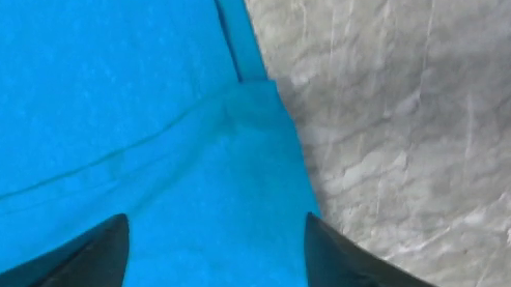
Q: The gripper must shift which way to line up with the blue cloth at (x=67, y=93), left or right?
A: Left.
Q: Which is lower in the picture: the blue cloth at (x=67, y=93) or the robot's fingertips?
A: The robot's fingertips.
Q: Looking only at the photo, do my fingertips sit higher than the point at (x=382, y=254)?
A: Yes.
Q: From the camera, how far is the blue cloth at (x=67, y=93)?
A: 205 mm.
